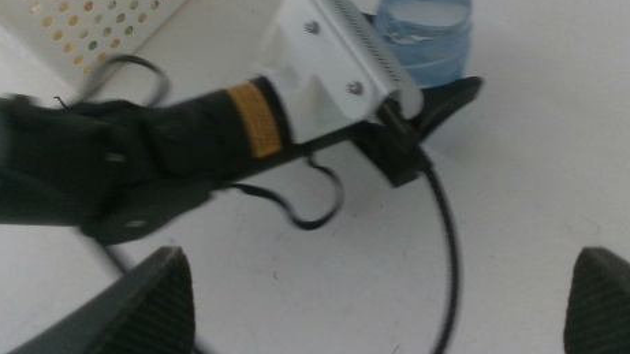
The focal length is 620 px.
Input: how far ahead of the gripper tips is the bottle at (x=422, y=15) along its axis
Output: 25.4 cm from the fingertips.
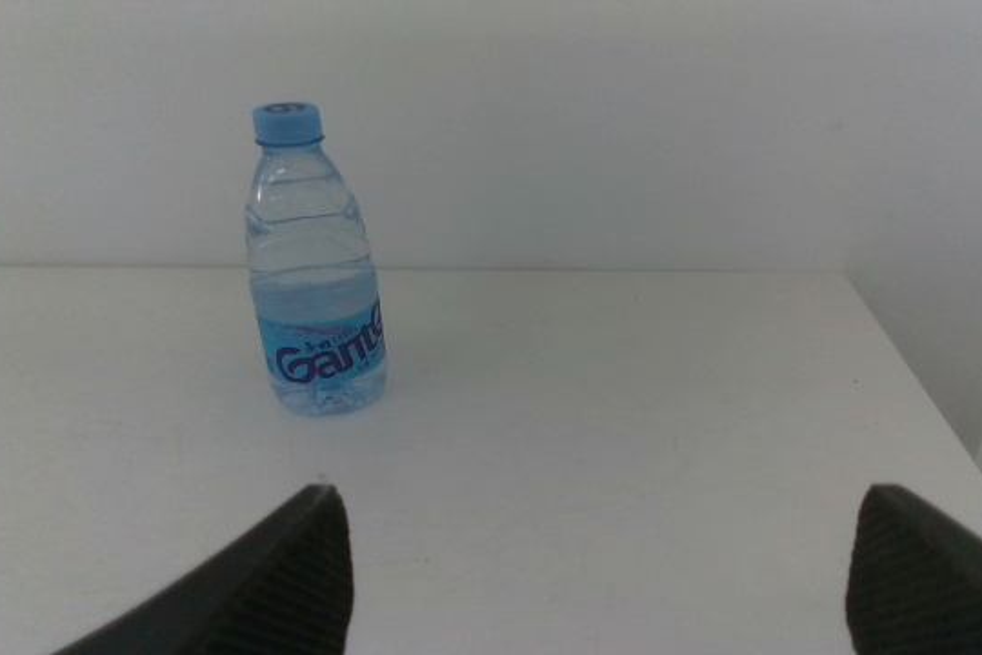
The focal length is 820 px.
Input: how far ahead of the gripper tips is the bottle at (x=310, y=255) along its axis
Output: 30.6 cm from the fingertips.
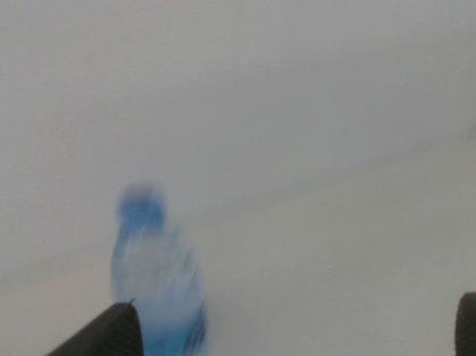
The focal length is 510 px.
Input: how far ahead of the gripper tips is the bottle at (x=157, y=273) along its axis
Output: 22.2 cm from the fingertips.
